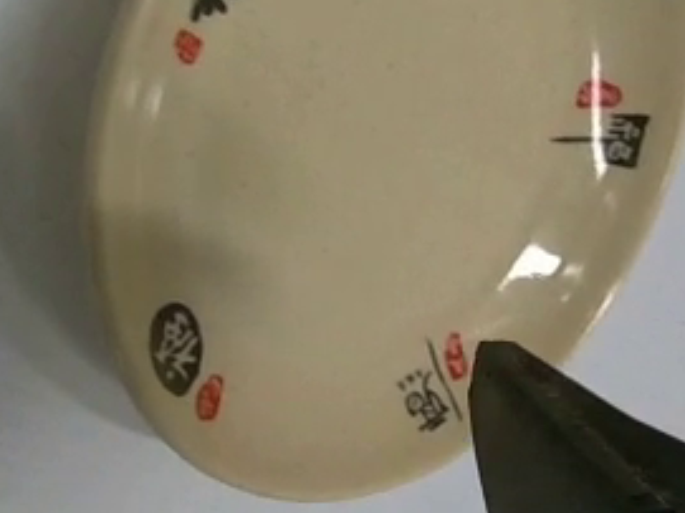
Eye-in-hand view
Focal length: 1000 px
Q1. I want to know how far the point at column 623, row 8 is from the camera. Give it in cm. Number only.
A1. 23.0

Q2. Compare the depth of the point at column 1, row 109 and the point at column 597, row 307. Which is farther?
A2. point at column 597, row 307

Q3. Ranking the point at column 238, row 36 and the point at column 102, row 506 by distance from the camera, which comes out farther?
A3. point at column 102, row 506

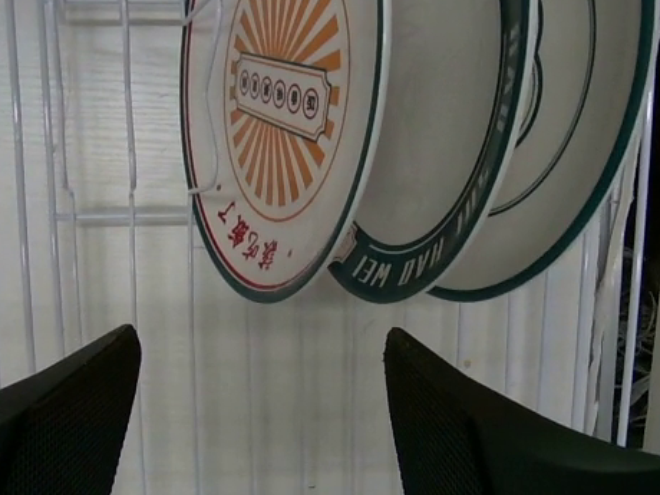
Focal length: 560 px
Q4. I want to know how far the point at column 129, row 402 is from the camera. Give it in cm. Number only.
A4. 13.4

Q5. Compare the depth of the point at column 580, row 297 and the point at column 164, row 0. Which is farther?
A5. point at column 580, row 297

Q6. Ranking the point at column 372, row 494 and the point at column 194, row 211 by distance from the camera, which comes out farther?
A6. point at column 372, row 494

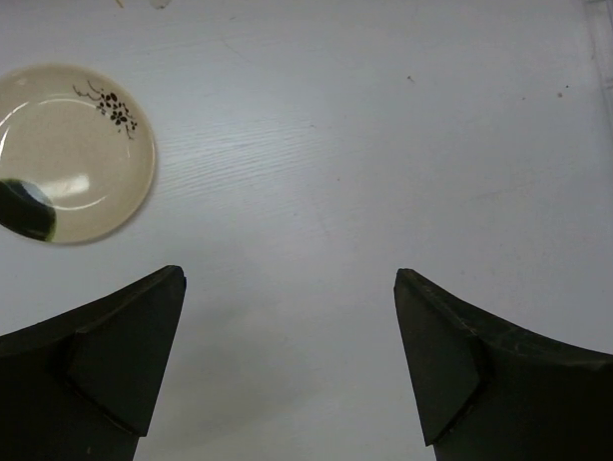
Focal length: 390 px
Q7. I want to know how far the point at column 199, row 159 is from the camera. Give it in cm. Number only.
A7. 37.1

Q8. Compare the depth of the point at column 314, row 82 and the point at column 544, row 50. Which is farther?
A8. point at column 544, row 50

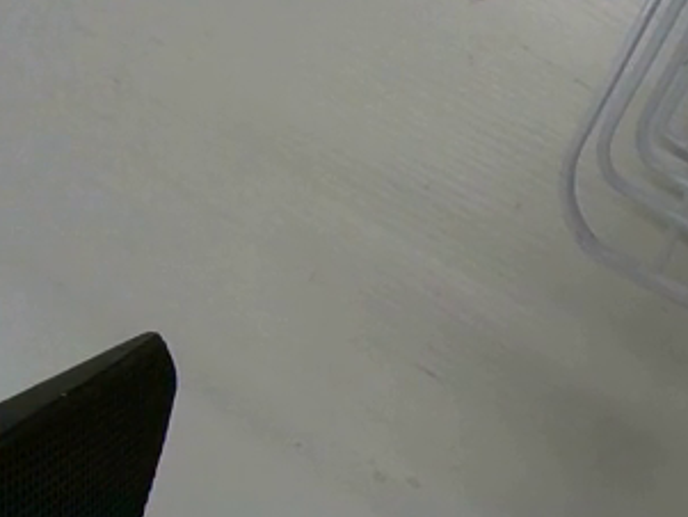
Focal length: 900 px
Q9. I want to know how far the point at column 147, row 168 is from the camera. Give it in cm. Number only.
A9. 39.7

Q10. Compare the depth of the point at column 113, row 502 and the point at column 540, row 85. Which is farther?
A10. point at column 540, row 85

